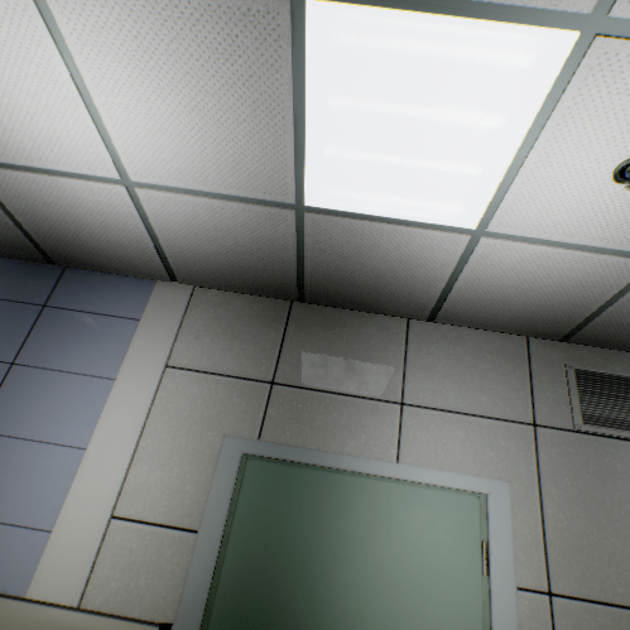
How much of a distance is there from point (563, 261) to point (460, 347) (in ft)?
3.08

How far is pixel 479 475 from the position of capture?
2.54 meters

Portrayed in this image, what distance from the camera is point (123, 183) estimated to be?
2409 mm

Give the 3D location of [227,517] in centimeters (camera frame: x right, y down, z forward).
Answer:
(-53, 123, 238)

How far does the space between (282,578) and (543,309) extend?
2.38 metres

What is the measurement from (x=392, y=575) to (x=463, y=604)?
1.38 ft

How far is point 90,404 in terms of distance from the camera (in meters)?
2.72

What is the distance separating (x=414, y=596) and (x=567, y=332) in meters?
2.08

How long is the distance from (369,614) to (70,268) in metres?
3.25

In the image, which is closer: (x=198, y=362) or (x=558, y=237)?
(x=558, y=237)

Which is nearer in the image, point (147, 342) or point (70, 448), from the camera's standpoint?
point (70, 448)

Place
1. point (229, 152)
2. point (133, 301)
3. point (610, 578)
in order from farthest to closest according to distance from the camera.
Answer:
point (133, 301)
point (610, 578)
point (229, 152)

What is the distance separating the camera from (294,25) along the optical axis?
5.16 feet

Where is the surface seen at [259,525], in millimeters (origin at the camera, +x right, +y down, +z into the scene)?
(-332, 1270, 2348)

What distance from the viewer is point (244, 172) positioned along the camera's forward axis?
7.13 ft

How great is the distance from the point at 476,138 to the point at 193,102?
4.14 ft

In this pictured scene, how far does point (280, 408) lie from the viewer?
2741 mm

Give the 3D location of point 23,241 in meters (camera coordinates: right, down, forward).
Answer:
(-2.16, -0.53, 3.07)

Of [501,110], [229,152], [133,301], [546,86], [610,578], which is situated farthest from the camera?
[133,301]

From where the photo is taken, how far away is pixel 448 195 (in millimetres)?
2078

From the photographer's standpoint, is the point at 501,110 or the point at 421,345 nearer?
the point at 501,110

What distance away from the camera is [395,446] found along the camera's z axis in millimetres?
2624

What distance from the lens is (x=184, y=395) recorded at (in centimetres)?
277
